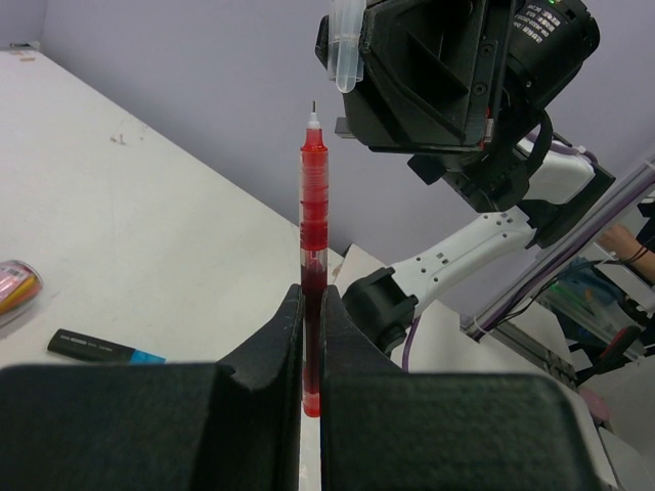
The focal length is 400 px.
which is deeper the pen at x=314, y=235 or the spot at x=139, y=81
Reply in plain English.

The spot at x=139, y=81, by depth.

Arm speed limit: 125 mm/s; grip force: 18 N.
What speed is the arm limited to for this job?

125 mm/s

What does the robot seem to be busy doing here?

Holding a red pen upright, perhaps to move it or hand it over.

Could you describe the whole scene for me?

A dark gripper at the bottom of the view holds a red pen upright over a white tabletop. A black marker with a blue end and part of a shiny, colorful item lie on the left. On the right, a white and black robot arm reaches in with its own dark gripper, in front of a plain grayish wall.

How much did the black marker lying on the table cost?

The photo can't tell me that.

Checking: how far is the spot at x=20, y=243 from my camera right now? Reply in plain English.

Somewhere near 0.438 metres.

